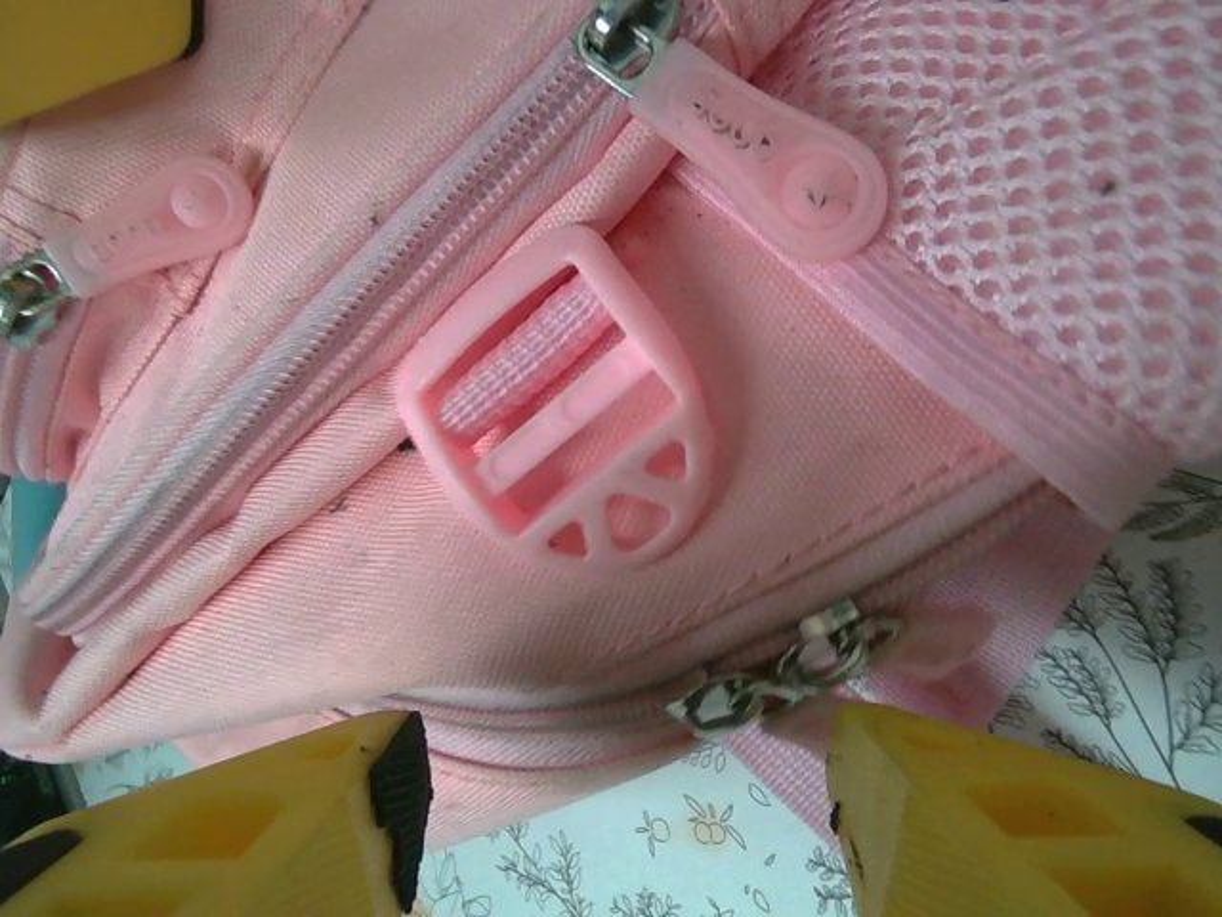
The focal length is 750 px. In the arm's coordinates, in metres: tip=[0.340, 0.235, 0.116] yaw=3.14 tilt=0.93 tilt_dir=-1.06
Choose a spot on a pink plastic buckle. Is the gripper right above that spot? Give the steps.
Pink plastic buckle: at (564, 451)
Spot straight below the gripper: (690, 737)
Error right in the image ≈ 0.002 m
Error up in the image ≈ 0.034 m
Image right, in the arm's axes = (cos(yaw), sin(yaw)) = (cos(3.14), sin(3.14)) = (-1.000, 0.002)
Image up, in the arm's axes = (-sin(yaw), cos(yaw)) = (-0.002, -1.000)
Move = error right × image right + error up × image up = 0.002 × (-1.000, 0.002) + 0.034 × (-0.002, -1.000) = (-0.002, -0.034) m
New position = tip + move = (0.340, 0.235) + (-0.002, -0.034) = (0.338, 0.201) m
Length of the move = √((-0.002)² + (-0.034)²) = 0.034 m
Lined up (within 0.02 m)? 0.034 ≥ 0.02, so no
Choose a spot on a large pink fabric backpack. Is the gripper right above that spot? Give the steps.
Large pink fabric backpack: at (289, 495)
Spot straight below the gripper: (690, 737)
Error right in the image ≈ -0.040 m
Error up in the image ≈ 0.034 m
Image right, in the arm's axes = (cos(yaw), sin(yaw)) = (cos(3.14), sin(3.14)) = (-1.000, 0.002)
Image up, in the arm's axes = (-sin(yaw), cos(yaw)) = (-0.002, -1.000)
Move = error right × image right + error up × image up = -0.040 × (-1.000, 0.002) + 0.034 × (-0.002, -1.000) = (0.040, -0.034) m
New position = tip + move = (0.340, 0.235) + (0.040, -0.034) = (0.380, 0.201) m
Length of the move = √(0.040² + (-0.034)²) = 0.052 m
Lined up (within 0.02 m)? 0.052 ≥ 0.02, so no
